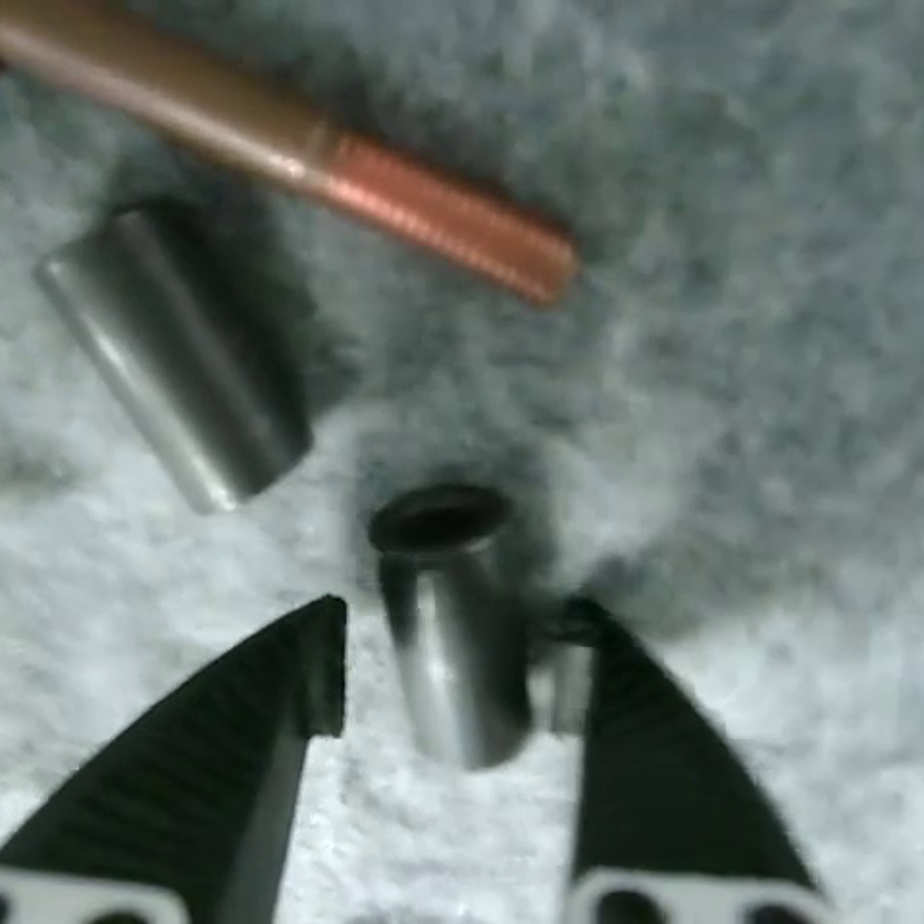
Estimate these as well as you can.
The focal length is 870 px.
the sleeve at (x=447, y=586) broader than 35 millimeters No
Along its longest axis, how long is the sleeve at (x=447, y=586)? 3 centimeters
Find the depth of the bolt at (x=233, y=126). 8 centimeters
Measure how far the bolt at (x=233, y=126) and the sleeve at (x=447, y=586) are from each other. 5 centimeters
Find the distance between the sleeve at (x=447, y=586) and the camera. 9 centimeters
